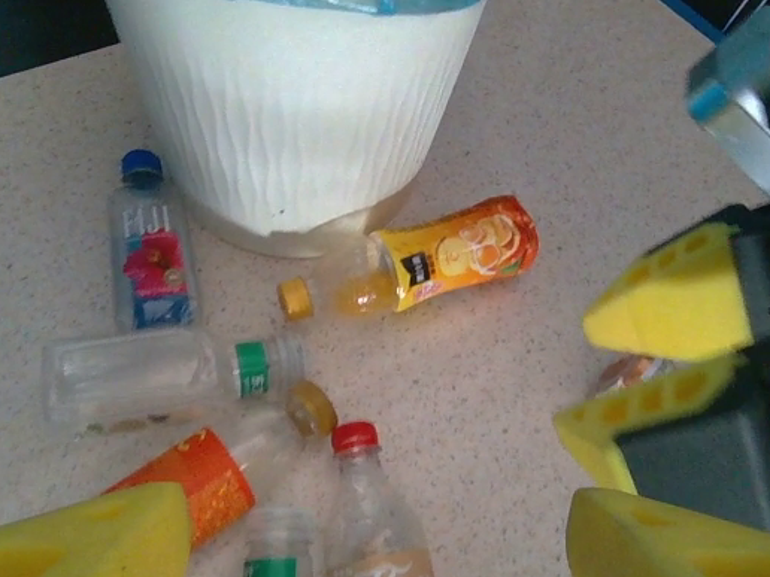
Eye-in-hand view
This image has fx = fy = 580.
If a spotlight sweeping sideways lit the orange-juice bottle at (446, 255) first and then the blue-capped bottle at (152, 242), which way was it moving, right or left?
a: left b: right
a
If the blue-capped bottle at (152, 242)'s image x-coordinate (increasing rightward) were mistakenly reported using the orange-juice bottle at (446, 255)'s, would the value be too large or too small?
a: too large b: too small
a
